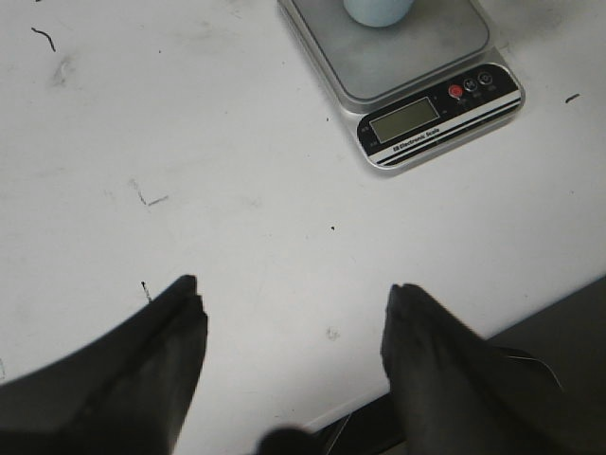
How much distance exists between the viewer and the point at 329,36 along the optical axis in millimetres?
380

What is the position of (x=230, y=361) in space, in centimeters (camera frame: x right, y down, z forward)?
(-5.3, 11.2, 33.8)

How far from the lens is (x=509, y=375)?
7.9 cm

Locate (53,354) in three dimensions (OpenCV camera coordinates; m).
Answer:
(-0.181, 0.108, 0.339)

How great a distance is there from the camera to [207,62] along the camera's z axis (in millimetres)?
417

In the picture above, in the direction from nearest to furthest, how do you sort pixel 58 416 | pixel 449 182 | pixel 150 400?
pixel 58 416 < pixel 150 400 < pixel 449 182

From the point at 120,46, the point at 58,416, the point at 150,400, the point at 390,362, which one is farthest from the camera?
the point at 120,46

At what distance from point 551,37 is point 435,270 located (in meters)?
0.25

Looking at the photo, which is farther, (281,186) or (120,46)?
(120,46)

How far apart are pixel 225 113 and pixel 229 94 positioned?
19 mm

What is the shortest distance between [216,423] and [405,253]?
0.18 m

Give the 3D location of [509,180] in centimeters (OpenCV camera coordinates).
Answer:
(16.8, -2.1, 38.1)

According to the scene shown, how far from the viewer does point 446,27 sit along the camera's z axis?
1.260ft

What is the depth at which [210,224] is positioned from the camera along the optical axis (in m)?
0.37

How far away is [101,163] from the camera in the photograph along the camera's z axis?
386mm

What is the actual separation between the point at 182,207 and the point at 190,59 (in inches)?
5.47

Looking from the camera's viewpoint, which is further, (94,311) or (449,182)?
(449,182)

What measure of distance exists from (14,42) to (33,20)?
0.089 feet

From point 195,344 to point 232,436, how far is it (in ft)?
0.81

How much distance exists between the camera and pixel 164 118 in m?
0.40

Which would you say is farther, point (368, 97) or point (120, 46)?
point (120, 46)

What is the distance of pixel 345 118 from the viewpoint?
1.249 feet

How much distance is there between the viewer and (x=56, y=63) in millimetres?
416
